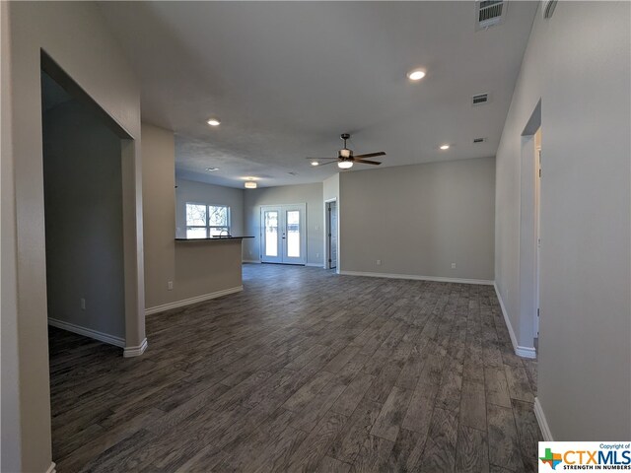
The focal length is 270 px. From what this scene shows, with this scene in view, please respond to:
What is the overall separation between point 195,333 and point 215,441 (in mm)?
1874

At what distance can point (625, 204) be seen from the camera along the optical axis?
0.84m

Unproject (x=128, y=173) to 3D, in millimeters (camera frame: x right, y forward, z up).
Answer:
(-1754, 2561, 588)

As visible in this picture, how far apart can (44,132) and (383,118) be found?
437 centimetres

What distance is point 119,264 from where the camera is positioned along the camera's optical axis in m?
2.79

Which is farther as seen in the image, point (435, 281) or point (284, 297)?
point (435, 281)

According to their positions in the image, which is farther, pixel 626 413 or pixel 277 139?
pixel 277 139

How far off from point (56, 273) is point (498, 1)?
5.06 metres

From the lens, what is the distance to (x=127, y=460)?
4.67 ft

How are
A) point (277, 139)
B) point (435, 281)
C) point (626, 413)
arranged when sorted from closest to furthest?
point (626, 413), point (277, 139), point (435, 281)

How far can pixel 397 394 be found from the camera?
1.99 metres

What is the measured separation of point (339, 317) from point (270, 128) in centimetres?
301

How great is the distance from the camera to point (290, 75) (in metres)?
2.73

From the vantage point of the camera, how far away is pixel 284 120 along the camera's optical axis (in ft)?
12.8

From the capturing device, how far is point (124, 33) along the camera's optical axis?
84.7 inches

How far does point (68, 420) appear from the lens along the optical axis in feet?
5.71

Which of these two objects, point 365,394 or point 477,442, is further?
point 365,394

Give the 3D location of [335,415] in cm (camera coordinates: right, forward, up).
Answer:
(13, 177, -116)

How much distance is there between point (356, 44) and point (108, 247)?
3104 mm

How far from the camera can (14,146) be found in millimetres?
1151

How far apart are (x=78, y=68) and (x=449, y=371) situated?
3.45m

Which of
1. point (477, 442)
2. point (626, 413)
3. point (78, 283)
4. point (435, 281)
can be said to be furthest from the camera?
point (435, 281)

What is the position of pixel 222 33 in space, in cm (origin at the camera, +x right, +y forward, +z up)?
(-73, 213, 159)
